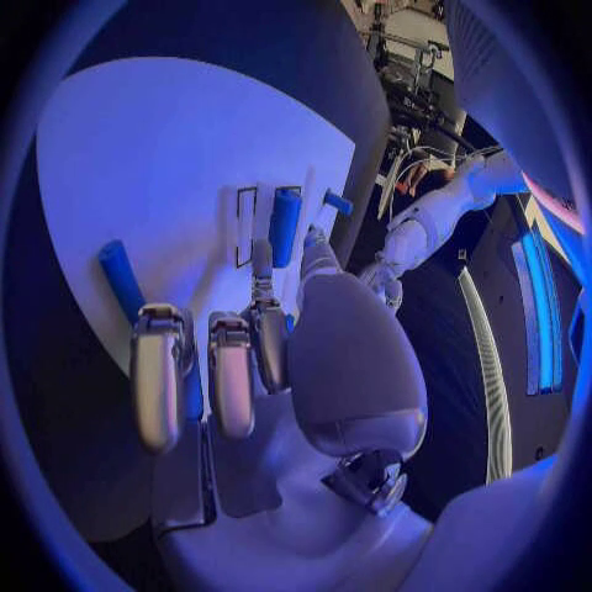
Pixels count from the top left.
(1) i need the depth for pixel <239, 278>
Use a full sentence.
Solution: Relative to the camera, pixel <239, 278> sits at a depth of 166 millimetres.
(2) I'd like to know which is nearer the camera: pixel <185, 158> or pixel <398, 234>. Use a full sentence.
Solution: Of pixel <185, 158> and pixel <398, 234>, the lower depth value goes to pixel <185, 158>.
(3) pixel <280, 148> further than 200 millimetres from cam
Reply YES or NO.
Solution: NO
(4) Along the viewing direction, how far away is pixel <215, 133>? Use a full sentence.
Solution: Pixel <215, 133> is at a depth of 80 millimetres.
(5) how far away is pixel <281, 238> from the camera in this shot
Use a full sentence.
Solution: From the lens, pixel <281, 238> is about 155 millimetres away.
